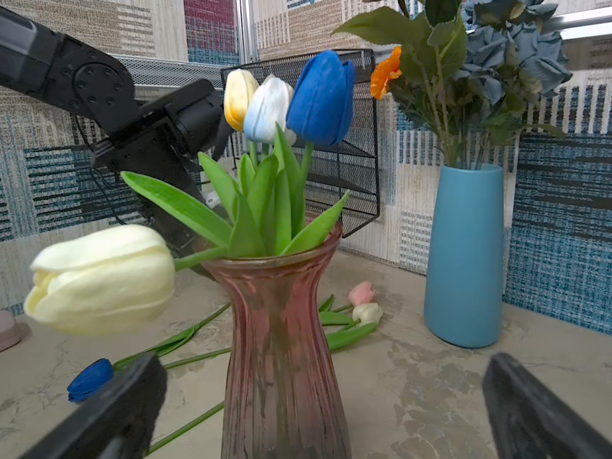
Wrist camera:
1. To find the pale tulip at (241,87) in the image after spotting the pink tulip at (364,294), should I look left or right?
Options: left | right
left
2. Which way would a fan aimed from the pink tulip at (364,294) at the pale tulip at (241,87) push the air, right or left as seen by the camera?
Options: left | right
left
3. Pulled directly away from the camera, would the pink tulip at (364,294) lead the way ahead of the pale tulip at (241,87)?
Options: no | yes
yes
